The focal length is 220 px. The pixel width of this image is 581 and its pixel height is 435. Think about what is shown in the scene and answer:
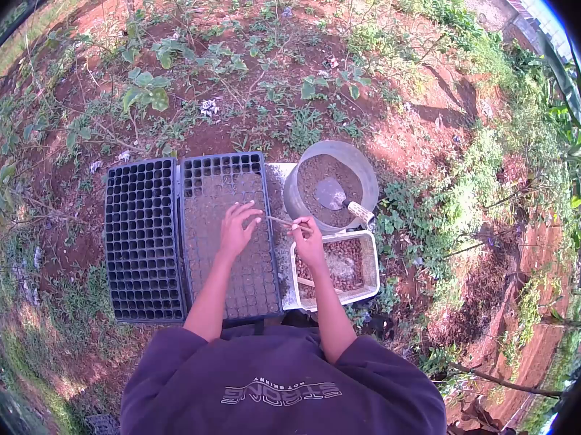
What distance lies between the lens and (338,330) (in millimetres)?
410

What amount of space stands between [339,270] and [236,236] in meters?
0.397

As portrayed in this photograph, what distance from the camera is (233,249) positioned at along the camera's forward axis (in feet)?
1.676

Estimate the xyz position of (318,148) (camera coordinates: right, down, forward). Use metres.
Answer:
(0.079, -0.194, 0.607)

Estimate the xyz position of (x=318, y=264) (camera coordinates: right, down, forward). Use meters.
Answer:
(0.065, 0.108, 0.498)

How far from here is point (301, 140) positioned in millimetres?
1519

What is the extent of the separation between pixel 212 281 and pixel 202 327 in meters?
0.107

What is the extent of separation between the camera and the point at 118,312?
518mm

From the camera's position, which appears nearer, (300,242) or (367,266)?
(300,242)

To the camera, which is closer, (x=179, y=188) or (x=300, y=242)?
(x=300, y=242)

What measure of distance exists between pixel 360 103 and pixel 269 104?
0.856 metres

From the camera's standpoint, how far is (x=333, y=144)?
611 millimetres

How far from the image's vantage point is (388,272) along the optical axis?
1458 millimetres

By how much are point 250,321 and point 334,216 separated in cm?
40.9

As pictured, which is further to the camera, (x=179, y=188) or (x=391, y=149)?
(x=391, y=149)

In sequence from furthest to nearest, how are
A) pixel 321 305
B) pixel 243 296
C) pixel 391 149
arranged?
pixel 391 149
pixel 243 296
pixel 321 305

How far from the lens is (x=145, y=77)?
33.7 centimetres

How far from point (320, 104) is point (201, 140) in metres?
0.990

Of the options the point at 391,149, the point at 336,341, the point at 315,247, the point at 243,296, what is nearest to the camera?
the point at 336,341

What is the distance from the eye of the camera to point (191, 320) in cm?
36.2

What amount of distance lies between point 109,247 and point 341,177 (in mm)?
798

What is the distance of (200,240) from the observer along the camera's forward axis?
2.054 ft

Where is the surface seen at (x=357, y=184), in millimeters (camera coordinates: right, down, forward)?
(210, -104, 677)
